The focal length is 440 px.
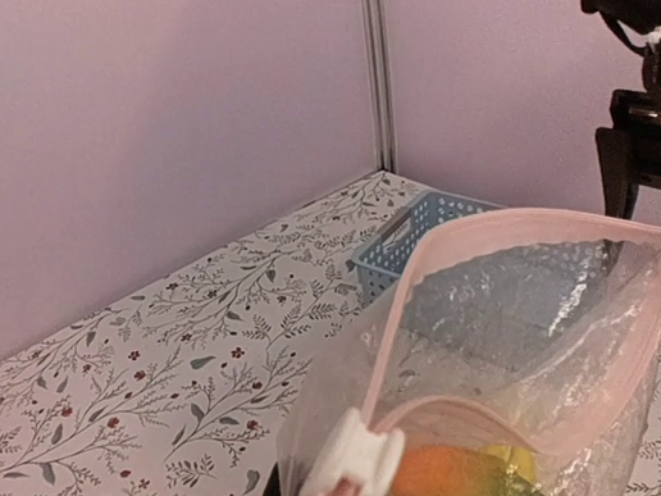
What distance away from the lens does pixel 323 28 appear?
2.376 feet

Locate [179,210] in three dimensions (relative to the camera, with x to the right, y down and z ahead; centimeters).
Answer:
(-23.7, -6.0, 66.2)

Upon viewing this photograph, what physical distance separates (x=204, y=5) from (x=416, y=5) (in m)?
0.39

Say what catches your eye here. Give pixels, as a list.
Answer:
- white slider (350, 467)

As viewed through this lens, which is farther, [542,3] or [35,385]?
[542,3]

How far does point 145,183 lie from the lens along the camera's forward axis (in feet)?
1.99

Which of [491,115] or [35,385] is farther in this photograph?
[491,115]

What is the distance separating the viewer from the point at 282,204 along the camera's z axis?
801mm

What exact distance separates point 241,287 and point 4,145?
0.39m

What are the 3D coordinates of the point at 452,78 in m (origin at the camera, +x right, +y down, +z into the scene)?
(0.226, -0.307, 0.739)

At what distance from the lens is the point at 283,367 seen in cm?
48.6

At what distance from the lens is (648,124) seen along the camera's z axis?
0.20m

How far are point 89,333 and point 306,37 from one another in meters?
0.60

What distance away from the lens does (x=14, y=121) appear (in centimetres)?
44.3

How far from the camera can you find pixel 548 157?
26.20 inches

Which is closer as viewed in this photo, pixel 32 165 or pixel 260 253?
pixel 32 165

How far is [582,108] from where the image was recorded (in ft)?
1.92

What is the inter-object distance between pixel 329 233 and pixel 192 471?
17.23 inches
